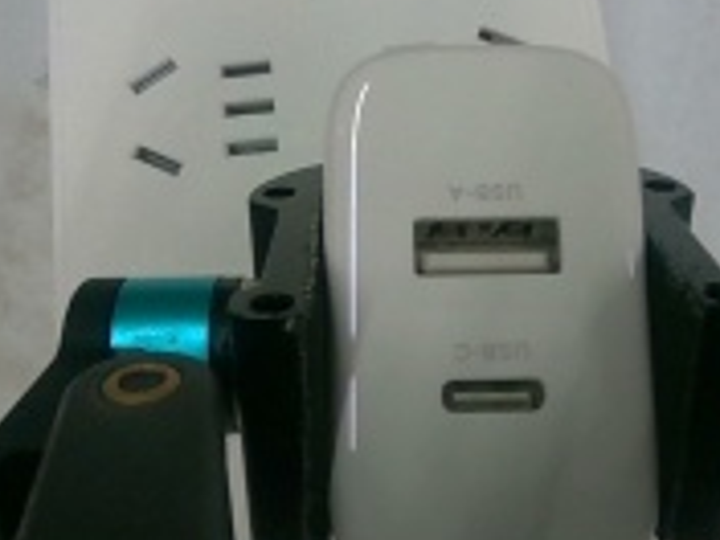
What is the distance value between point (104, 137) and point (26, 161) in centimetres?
3.9

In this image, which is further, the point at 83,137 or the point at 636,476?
the point at 83,137

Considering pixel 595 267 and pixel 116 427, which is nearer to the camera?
pixel 116 427

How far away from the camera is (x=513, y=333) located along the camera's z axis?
92 mm

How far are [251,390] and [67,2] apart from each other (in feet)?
0.284

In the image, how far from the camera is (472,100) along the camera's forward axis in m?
0.097

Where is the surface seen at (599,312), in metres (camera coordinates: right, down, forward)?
(0.025, 0.005, 0.093)

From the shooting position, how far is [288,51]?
0.455ft

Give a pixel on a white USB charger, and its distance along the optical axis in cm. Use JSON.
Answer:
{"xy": [488, 312], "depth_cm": 9.3}

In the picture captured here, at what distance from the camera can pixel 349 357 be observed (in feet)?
0.308

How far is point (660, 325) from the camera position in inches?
3.61

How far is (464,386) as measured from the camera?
0.301 feet

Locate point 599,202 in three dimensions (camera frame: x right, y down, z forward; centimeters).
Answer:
(2.6, -0.7, 9.5)

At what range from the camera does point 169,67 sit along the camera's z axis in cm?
13.9

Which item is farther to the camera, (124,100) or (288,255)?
(124,100)

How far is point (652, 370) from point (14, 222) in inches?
4.76

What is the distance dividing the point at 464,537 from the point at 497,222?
0.033 metres

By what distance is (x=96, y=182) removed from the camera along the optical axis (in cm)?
13.5
